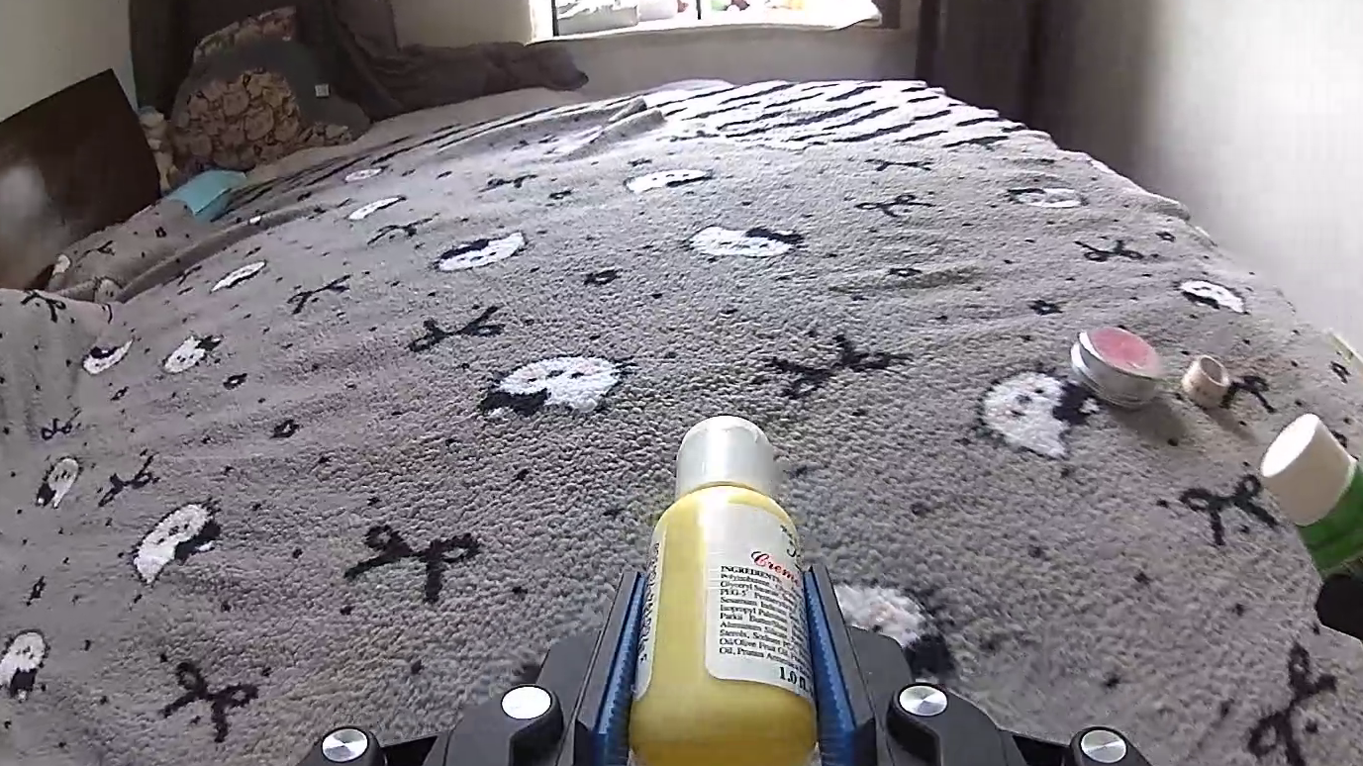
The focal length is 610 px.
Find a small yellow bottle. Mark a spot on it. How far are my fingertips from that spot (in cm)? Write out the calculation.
Where the fingertips would meet: pixel (725, 593), depth: about 13.1 cm
Small yellow bottle: pixel (723, 697), depth: about 8.3 cm
Forward = object depth - fingertip depth = 8.3 - 13.1 = -4.8 cm
Right of the fingertips: about 0.0 cm
Down from the fingertips: about 0.3 cm
Total distance = sqrt(forward^2 + right^2 + down^2) = sqrt((-4.8)^2 + 0.0^2 + 0.3^2) = 4.8 cm
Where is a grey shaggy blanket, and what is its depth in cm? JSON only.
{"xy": [305, 464], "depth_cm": 34.5}
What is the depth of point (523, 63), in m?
1.247
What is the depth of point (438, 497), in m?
0.324
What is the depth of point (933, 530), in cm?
29.1
